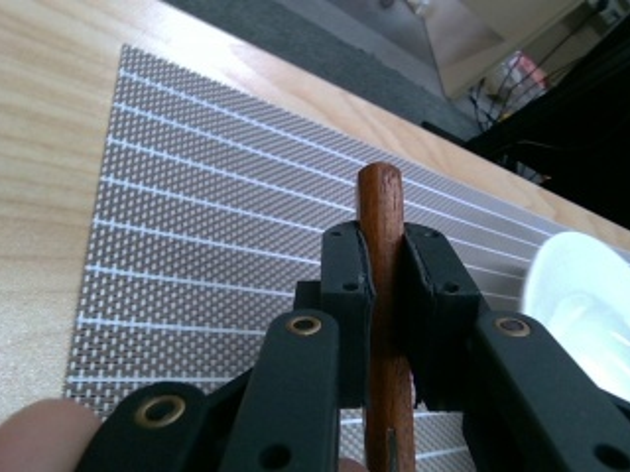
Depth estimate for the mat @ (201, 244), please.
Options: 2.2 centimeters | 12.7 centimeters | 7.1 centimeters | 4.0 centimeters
12.7 centimeters
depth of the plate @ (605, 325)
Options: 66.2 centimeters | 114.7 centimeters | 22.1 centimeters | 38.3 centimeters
22.1 centimeters
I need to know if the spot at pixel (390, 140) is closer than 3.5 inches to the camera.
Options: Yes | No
No
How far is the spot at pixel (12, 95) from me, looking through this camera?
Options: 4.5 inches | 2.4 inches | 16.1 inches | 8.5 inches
4.5 inches
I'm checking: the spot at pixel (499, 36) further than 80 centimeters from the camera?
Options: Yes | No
Yes
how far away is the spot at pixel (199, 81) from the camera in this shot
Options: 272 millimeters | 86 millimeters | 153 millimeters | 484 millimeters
153 millimeters
